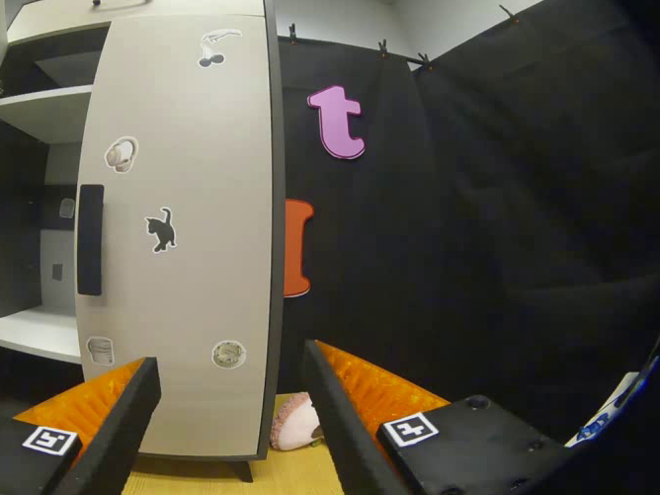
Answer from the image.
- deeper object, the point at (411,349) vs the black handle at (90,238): point at (411,349)
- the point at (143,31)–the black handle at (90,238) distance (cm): 37.2
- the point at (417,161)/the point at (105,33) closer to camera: point at (105,33)
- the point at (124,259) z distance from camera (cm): 31.1
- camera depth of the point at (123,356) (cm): 31.2
